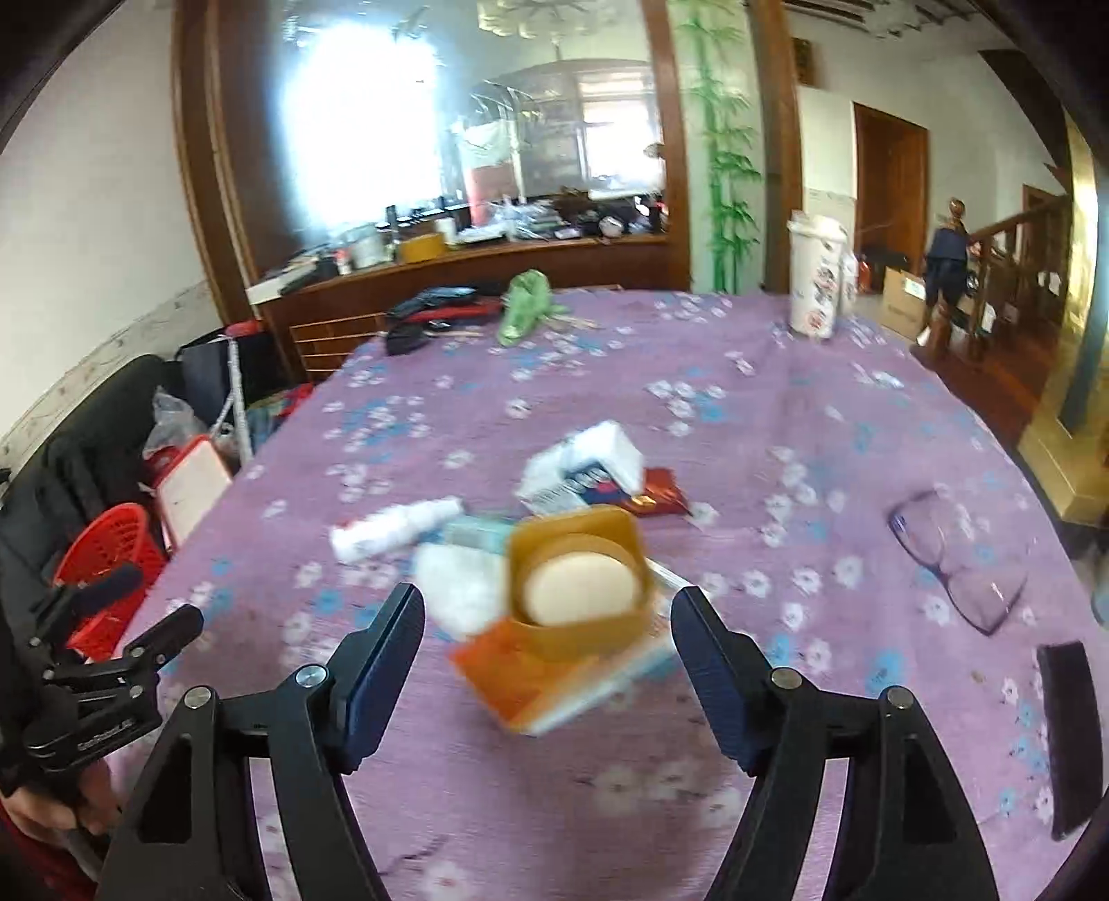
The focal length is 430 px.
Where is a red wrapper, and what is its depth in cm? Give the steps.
Location: (660, 498)
Opposite edges: (652, 468), (654, 515)
Size in the image = √((654 − 652)² + (515 − 468)²) = 47 px
Real size ≈ 3.4 cm
Distance = focal length × real size ÷ size in the image = 430 × 3.4 ÷ 47 = 31.1 cm
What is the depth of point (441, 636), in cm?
23.8
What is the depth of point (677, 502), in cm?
28.4
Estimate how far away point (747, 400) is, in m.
0.40
